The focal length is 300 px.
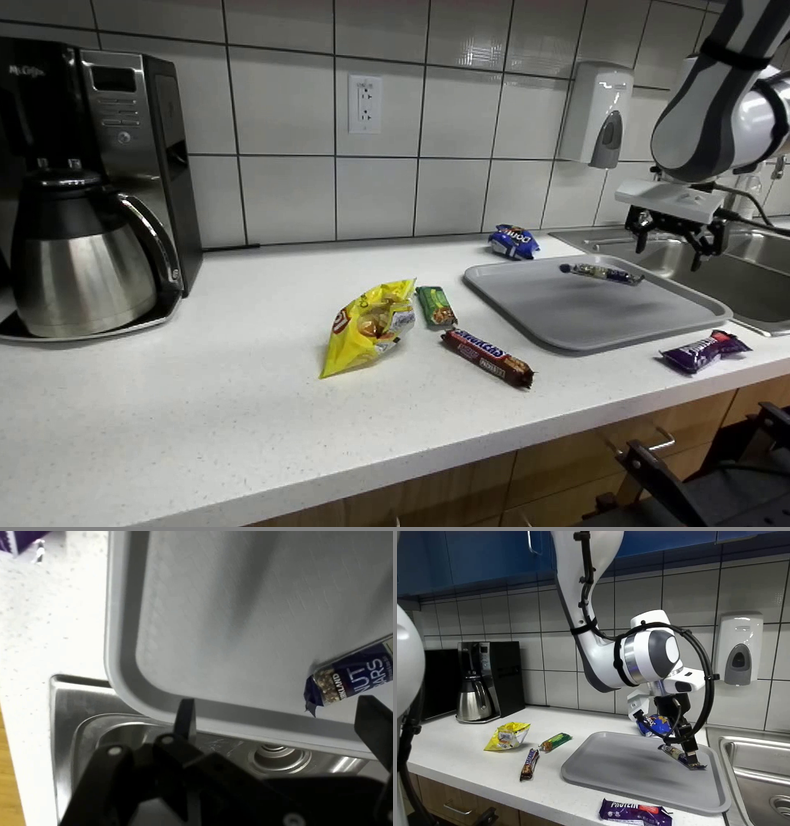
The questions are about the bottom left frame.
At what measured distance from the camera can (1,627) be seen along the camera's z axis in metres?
0.227

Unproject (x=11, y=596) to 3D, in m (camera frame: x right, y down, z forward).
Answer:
(-0.124, -0.056, 0.211)

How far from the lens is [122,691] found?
238 millimetres

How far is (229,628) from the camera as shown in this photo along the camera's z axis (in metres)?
0.219

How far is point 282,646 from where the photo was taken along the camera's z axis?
0.745 ft

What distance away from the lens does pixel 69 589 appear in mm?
207

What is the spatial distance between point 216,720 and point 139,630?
0.099 metres

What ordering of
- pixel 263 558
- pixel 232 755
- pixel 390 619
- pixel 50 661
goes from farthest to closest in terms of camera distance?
pixel 232 755
pixel 50 661
pixel 390 619
pixel 263 558

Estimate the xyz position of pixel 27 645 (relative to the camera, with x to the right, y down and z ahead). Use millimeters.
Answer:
(-127, -25, 236)

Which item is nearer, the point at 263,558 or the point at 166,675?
the point at 263,558

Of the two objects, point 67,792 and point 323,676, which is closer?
point 323,676

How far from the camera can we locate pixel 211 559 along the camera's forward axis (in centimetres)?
18.9

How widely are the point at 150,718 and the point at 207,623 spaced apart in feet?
0.373

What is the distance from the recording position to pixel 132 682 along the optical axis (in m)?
0.241

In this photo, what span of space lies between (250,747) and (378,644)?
0.151 meters

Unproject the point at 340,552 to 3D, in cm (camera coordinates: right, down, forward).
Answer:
(9.1, -8.0, 18.2)

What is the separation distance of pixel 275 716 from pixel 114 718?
147 mm

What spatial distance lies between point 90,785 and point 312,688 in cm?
18.8

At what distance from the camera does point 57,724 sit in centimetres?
28.3

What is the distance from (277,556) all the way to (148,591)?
8.7 cm

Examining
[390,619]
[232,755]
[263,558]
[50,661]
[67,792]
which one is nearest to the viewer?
[263,558]

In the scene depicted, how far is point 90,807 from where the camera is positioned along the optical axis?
83mm

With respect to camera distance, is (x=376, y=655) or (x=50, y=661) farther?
(x=50, y=661)
